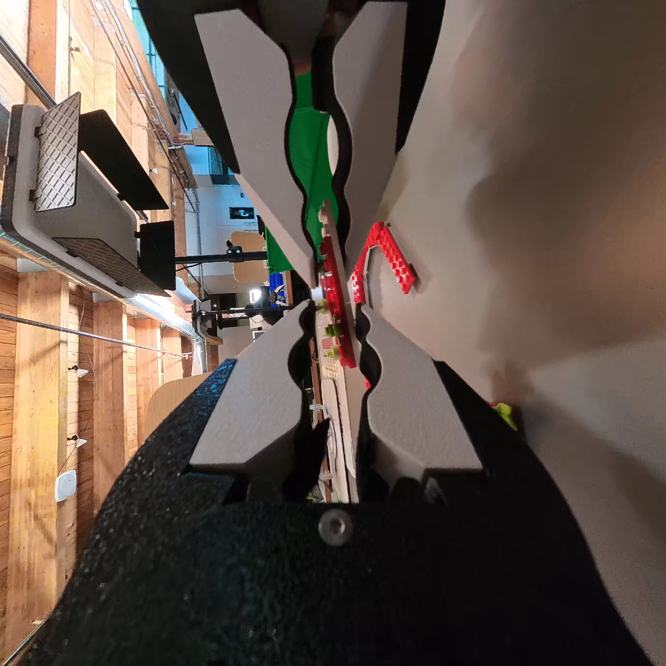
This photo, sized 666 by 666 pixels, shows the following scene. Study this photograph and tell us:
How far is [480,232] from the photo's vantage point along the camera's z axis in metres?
0.14

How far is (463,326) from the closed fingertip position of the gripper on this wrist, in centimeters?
7.4

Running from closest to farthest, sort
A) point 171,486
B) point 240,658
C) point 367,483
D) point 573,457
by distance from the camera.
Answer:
point 240,658
point 171,486
point 573,457
point 367,483

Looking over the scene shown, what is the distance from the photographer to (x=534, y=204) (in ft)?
0.36

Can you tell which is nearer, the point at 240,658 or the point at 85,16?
the point at 240,658

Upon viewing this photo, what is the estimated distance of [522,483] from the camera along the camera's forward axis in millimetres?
60

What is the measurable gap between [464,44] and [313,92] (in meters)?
0.09

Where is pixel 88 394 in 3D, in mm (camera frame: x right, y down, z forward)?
(-3375, 852, 3865)

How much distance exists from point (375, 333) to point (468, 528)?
0.224 ft

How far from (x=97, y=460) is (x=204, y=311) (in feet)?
12.45

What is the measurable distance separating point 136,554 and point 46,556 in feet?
13.97

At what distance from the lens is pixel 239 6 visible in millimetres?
82

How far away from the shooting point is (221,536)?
48mm

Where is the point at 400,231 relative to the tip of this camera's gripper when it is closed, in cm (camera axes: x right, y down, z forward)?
(5.3, -6.5, 6.9)

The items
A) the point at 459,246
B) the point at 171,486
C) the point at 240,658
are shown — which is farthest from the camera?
the point at 459,246

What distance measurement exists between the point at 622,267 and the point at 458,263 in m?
0.08

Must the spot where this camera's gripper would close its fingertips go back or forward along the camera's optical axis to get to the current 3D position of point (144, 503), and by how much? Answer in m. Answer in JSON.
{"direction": "back", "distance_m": 0.096}

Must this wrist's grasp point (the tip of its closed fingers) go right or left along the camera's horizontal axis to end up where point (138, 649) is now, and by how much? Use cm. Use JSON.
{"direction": "left", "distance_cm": 2.6}

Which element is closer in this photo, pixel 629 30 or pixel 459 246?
pixel 629 30

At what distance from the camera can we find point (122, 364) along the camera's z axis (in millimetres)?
4120

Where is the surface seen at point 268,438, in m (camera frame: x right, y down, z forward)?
(-0.016, 0.026, 0.068)

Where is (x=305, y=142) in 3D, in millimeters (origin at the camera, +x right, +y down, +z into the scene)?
(-24, -164, 241)

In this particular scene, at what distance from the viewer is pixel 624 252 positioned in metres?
0.08

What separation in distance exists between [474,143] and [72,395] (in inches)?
193.64

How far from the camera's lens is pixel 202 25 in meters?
0.08

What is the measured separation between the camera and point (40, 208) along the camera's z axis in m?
0.36

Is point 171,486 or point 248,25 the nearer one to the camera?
point 171,486
